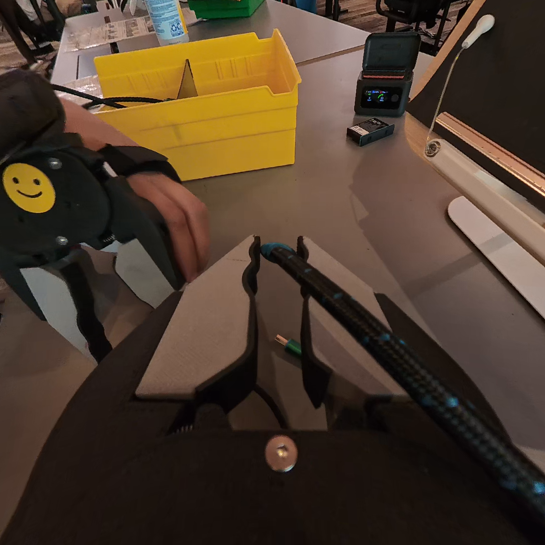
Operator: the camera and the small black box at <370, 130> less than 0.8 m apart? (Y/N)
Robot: Y
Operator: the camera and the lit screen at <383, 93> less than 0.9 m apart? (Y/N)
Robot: Y
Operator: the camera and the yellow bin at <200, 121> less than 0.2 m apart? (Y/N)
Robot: N
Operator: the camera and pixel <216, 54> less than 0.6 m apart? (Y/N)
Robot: Y
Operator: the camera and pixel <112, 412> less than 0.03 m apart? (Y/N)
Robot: N
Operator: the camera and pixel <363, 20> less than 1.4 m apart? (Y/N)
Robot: N
